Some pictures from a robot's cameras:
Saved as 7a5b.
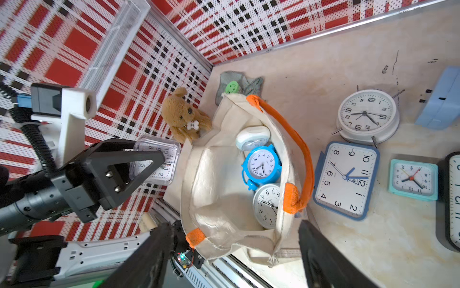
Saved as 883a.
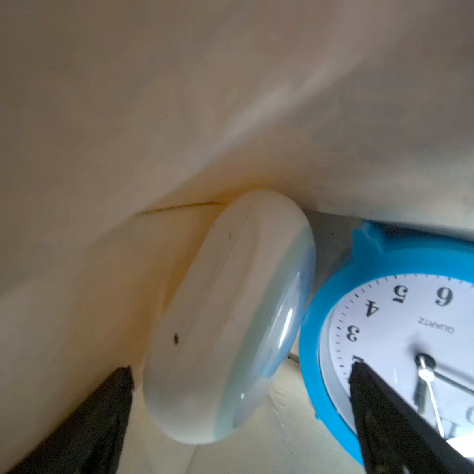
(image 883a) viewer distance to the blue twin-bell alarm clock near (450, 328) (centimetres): 10.8
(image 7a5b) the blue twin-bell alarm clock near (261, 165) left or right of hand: right
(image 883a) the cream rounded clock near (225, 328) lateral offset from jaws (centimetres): 0.4 left
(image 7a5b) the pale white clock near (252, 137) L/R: right
